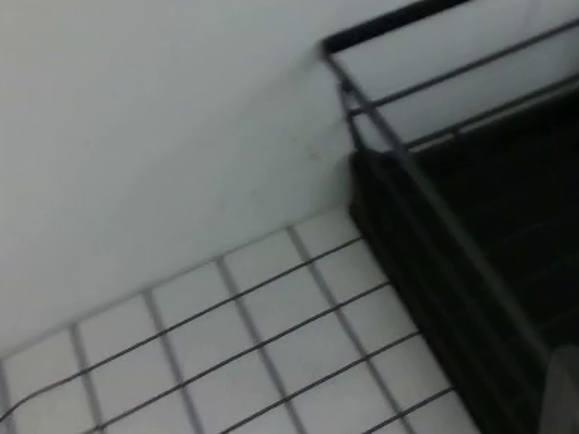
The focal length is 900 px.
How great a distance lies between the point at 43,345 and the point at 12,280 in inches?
2.64

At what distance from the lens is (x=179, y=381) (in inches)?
22.15

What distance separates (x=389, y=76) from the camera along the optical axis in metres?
0.573

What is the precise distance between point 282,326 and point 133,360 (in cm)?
9.9

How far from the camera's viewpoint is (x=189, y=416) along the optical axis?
54.3cm

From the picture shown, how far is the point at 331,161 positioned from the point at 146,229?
0.131 m

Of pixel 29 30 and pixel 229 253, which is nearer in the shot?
pixel 29 30

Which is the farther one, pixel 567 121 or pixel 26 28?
pixel 567 121

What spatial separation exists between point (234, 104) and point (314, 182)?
0.320ft

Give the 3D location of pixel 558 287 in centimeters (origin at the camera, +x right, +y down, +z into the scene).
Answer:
(15.6, 4.1, 53.4)

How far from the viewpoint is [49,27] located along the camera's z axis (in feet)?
1.509

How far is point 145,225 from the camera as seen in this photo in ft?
1.891

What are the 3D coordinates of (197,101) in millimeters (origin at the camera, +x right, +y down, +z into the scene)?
(-54, -68, 529)

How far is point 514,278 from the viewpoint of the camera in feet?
1.786

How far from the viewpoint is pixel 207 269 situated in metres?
0.622

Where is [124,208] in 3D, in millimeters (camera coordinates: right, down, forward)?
(-103, -5, 560)

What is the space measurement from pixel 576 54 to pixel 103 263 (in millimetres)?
353

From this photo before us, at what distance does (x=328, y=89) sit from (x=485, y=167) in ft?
0.423

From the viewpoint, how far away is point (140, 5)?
47.2 cm

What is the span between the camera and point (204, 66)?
1.686 ft
